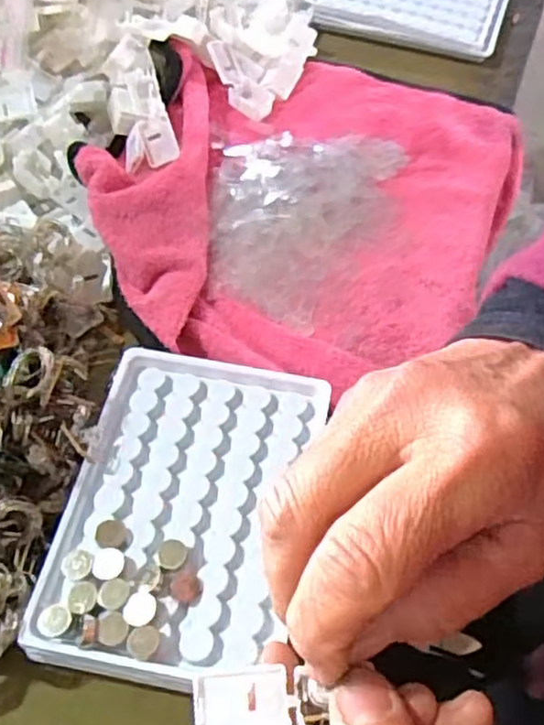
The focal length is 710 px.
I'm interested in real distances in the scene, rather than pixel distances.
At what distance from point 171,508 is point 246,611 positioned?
0.05 m

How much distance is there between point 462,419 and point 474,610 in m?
0.06

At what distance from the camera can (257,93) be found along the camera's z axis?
449mm

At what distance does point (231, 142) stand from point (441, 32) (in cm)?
18.3

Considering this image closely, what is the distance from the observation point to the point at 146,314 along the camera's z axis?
1.106ft

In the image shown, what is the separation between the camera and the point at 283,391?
0.31 m

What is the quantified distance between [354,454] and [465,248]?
237 mm

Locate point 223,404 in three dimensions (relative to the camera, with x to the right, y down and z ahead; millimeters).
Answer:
(-21, 18, 308)

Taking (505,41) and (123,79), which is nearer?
(123,79)

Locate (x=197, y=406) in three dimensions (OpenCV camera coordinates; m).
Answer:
(-0.032, 0.019, 0.308)

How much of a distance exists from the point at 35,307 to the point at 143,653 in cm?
15.3

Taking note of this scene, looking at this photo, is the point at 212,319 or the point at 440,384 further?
the point at 212,319

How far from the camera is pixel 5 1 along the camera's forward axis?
371mm

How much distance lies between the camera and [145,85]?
0.41 m

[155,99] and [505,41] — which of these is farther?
[505,41]

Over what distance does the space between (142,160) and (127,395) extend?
15.9 centimetres

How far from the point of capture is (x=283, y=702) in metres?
0.20

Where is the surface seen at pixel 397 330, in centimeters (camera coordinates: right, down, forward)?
(6.5, -1.6, 36.2)

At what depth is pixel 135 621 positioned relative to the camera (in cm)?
25.2

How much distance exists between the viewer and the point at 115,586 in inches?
10.17

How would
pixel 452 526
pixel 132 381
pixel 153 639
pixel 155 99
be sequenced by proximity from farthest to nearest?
pixel 155 99
pixel 132 381
pixel 153 639
pixel 452 526

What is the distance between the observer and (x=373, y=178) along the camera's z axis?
41.6 centimetres

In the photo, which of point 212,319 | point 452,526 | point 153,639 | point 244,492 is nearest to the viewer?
point 452,526
